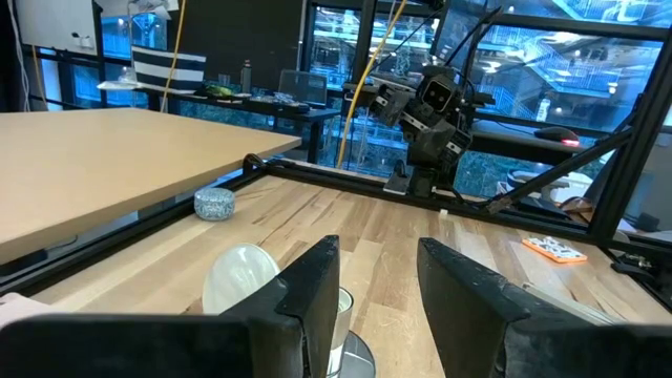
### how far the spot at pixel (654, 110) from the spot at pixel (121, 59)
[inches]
157.9

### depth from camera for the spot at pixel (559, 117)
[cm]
252.2

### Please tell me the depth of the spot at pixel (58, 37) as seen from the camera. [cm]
332.2

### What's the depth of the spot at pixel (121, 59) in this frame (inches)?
130.5

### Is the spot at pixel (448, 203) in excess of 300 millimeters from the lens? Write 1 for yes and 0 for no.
1

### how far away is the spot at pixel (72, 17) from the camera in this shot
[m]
3.259

